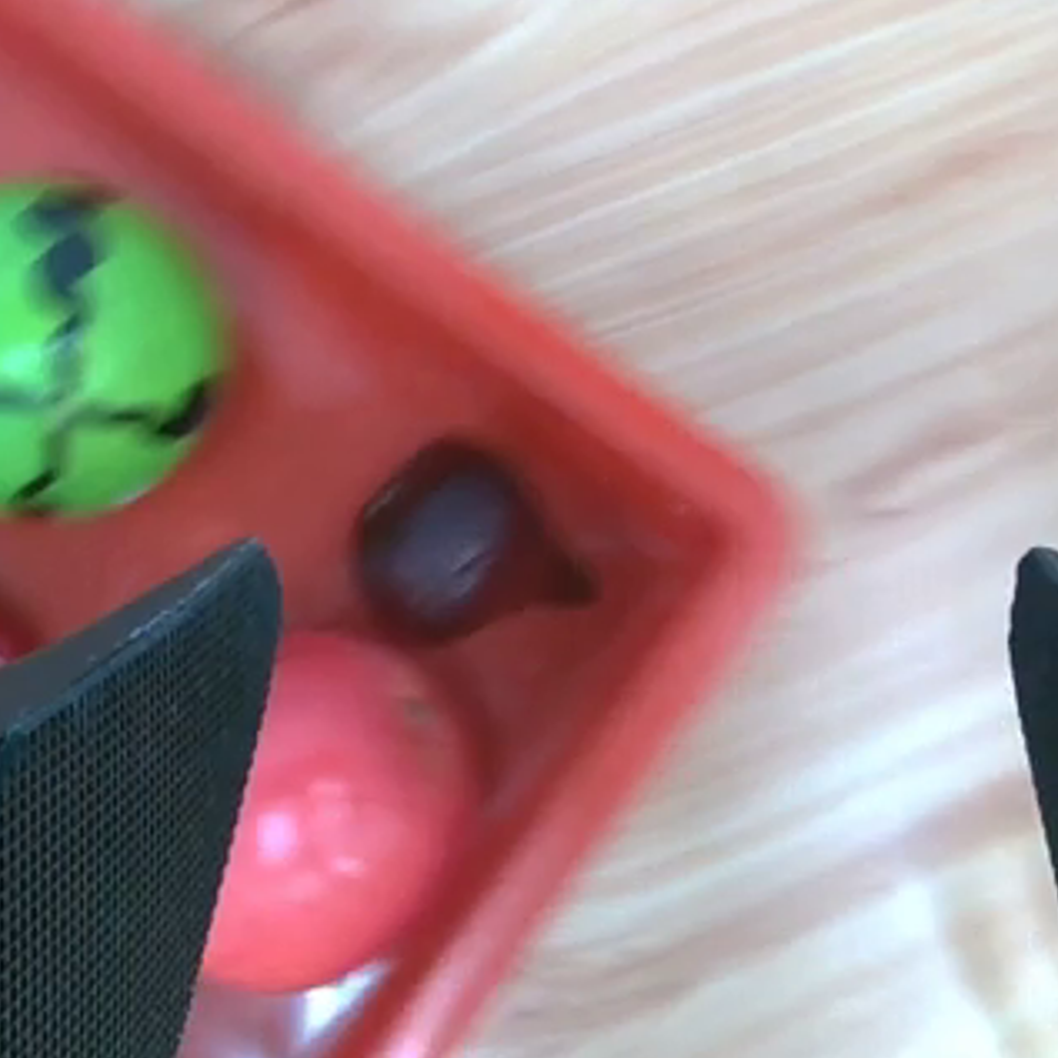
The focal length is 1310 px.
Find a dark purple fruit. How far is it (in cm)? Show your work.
Position in the image: (455, 555)
Endpoints: (377, 621), (532, 506)
Size in pixels = √((532 − 377)² + (621 − 506)²) = 193 px
Physical size ≈ 5.1 cm
Distance = focal length × physical size / size in pixels = 1310 × 5.1 / 193 = 34.6 cm
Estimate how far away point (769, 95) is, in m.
0.396
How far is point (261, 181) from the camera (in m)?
0.302
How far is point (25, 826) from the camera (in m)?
0.089
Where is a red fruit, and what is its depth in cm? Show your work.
Position in the image: (358, 789)
Endpoints: (316, 984), (397, 656)
Size in pixels = √((397 − 316)² + (984 − 656)²) = 338 px
Physical size ≈ 7.2 cm
Distance = focal length × physical size / size in pixels = 1310 × 7.2 / 338 = 27.9 cm
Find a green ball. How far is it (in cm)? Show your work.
Position in the image: (41, 328)
Endpoints: (43, 181), (43, 512)
Size in pixels = 512 − 181 = 331 px
Physical size ≈ 7.6 cm
Distance = focal length × physical size / size in pixels = 1310 × 7.6 / 331 = 30.1 cm
